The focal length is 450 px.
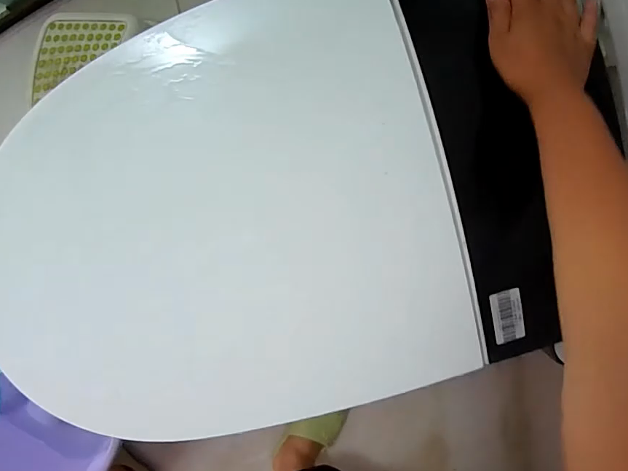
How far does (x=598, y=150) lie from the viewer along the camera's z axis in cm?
24.9

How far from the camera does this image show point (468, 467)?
89.8 cm

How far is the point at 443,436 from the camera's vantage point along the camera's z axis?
0.90m

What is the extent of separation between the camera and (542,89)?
0.28m

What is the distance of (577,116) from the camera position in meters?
0.26

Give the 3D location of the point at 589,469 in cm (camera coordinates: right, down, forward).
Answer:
(12.7, 10.2, 15.7)

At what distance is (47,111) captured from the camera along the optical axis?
34.3 centimetres

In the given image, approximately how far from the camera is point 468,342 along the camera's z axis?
382mm

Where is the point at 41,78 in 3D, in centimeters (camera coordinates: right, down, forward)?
(-44.6, -28.1, 61.3)

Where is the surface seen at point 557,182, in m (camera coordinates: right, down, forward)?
(0.157, -0.041, 0.264)

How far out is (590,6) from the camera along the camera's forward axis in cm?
31.1

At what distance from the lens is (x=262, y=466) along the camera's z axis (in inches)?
33.41
